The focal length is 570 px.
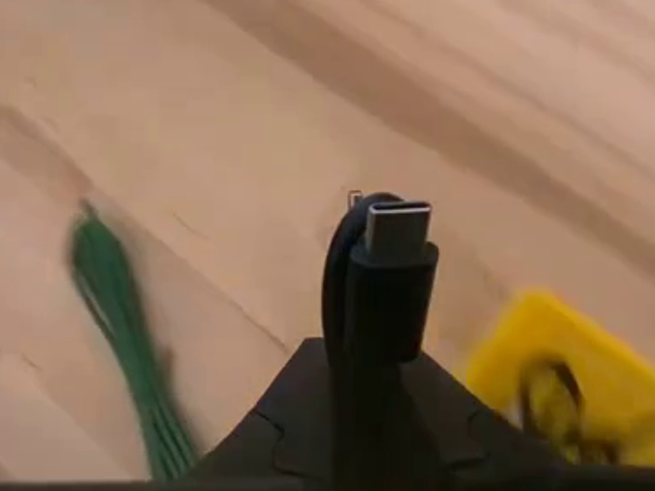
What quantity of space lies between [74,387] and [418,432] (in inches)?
9.53

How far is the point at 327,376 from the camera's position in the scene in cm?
8.7

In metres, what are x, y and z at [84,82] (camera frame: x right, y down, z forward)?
(-0.130, -0.086, 0.297)

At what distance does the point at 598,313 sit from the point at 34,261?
272mm

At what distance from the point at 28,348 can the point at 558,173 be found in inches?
10.61

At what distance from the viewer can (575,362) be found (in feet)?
0.680

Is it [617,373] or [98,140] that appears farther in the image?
[98,140]

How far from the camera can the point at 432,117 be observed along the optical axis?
0.282 meters

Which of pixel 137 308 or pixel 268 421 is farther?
pixel 137 308

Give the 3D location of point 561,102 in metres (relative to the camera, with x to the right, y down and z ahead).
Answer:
(0.111, -0.068, 0.279)

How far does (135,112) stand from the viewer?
0.959 feet

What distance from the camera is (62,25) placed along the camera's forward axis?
1.001ft

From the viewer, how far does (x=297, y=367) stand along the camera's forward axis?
9.0 centimetres

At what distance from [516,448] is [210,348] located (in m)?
0.216

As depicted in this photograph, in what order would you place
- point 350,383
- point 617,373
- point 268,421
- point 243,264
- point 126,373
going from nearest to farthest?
point 268,421 < point 350,383 < point 617,373 < point 126,373 < point 243,264

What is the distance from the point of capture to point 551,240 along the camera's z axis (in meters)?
0.267

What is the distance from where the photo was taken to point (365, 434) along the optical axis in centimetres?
9.1
